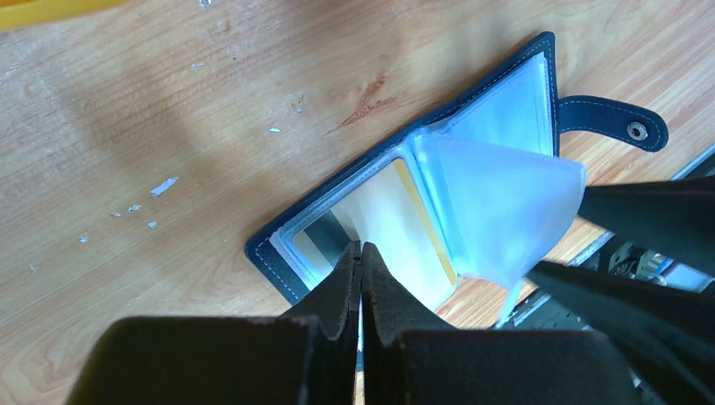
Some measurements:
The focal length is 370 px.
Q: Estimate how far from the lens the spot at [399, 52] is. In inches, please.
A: Roughly 5.1 in
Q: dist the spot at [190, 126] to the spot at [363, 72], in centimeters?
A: Roughly 6.0 cm
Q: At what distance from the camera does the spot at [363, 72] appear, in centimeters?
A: Roughly 12.7 cm
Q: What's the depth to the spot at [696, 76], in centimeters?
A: Roughly 25.7 cm
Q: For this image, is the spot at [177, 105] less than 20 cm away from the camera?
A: Yes
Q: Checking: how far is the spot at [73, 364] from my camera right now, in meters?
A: Roughly 0.121 m
